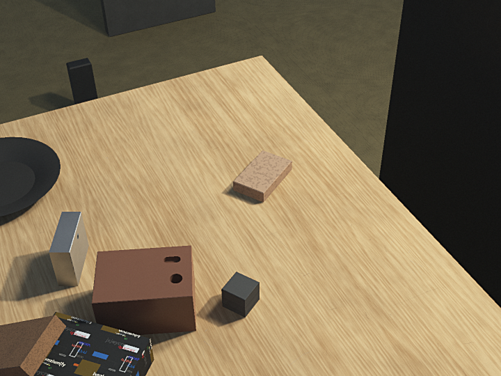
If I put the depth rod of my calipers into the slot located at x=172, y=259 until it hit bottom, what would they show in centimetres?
~0.5cm.
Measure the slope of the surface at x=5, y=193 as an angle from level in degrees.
~0 deg.
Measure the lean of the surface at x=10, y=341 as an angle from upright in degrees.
~58 deg.
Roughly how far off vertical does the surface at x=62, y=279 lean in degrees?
~0 deg.
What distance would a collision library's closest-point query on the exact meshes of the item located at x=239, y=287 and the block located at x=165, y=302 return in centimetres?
~2.8cm.
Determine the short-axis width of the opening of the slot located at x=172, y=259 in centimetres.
~0.9cm.
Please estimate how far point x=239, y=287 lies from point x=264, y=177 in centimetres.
~19.0cm.
